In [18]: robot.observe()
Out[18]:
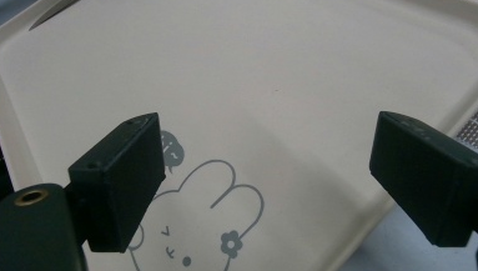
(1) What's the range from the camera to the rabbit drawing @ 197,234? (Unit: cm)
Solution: approx. 13.7 cm
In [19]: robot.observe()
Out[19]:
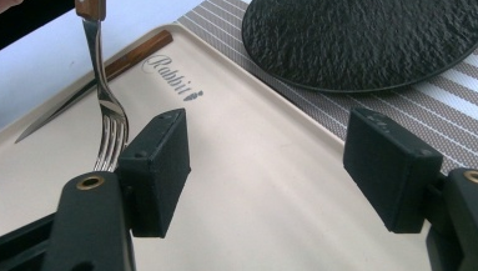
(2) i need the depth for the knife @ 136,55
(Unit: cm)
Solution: approx. 31.1 cm
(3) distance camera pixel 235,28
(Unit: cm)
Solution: approx. 31.1 cm
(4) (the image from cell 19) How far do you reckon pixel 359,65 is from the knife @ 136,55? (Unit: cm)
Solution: approx. 23.6 cm
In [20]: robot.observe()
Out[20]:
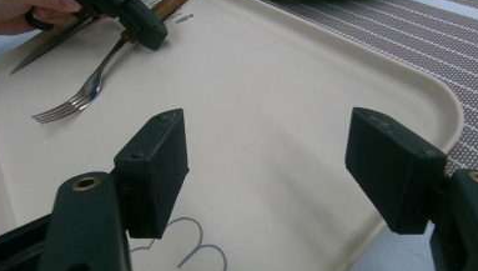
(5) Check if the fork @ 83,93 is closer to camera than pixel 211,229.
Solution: no
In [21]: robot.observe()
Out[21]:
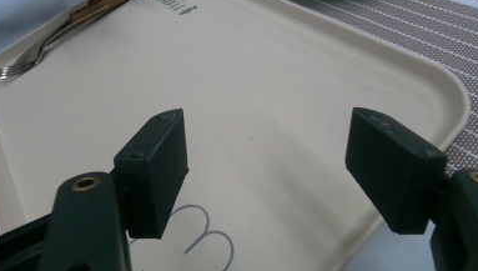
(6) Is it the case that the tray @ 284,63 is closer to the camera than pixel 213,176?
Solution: no
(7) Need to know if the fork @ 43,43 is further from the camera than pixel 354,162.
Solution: yes
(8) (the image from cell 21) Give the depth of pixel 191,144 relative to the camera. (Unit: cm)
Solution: approx. 18.8 cm
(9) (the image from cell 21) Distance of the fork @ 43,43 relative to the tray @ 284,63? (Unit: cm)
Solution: approx. 27.5 cm
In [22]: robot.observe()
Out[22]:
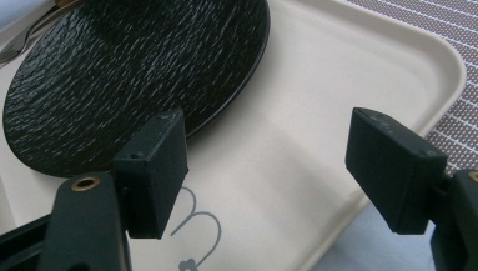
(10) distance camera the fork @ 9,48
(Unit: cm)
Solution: approx. 29.4 cm
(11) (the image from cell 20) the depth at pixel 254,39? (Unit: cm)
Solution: approx. 23.4 cm
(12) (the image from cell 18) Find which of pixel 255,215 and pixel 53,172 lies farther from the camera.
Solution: pixel 53,172
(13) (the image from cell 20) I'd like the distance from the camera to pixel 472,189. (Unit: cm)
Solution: approx. 6.4 cm
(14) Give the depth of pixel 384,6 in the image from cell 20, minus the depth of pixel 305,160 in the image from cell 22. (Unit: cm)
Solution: 7.5 cm
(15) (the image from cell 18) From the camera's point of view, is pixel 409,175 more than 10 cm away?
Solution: no
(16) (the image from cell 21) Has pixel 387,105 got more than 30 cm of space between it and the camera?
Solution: no
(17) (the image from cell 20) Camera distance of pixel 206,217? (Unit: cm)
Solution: approx. 16.1 cm
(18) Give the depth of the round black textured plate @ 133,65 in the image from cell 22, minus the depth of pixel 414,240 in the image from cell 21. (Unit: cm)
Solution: 8.3 cm
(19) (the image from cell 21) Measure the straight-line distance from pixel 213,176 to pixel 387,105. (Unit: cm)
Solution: approx. 11.7 cm
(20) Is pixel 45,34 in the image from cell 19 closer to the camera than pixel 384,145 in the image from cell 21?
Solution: no
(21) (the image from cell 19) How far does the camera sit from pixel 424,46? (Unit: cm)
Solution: approx. 20.8 cm
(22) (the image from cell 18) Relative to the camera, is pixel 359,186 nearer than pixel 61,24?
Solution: yes
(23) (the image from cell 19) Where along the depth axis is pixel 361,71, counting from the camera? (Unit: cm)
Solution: approx. 21.2 cm
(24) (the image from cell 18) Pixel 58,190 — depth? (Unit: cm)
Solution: approx. 7.0 cm
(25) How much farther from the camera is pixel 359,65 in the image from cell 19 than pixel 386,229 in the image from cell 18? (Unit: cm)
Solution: 10.2 cm
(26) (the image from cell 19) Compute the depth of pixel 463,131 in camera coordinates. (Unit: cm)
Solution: approx. 18.0 cm
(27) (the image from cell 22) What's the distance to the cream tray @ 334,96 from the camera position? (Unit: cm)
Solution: approx. 16.1 cm
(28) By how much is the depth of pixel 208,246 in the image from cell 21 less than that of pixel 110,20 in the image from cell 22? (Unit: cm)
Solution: 9.8 cm
